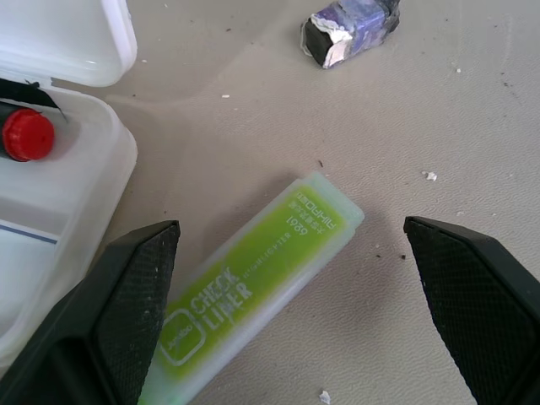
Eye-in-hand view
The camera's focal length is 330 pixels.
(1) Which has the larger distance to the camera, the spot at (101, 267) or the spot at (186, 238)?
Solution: The spot at (186, 238)
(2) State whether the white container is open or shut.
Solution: The white container is open.
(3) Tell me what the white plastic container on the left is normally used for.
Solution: It is normally used for storing and carrying small items.
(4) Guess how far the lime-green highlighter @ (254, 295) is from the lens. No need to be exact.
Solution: 9 centimetres
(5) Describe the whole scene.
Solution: A green-labelled object with pale, translucent ends lies on a dusty grey-beige surface between two black gripper fingers. A white plastic container holding a dark item with a red end is on the left. A small, worn dark block in a torn purple and white wrapper lies near the top.
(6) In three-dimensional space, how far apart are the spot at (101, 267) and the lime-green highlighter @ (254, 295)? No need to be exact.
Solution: 4 centimetres
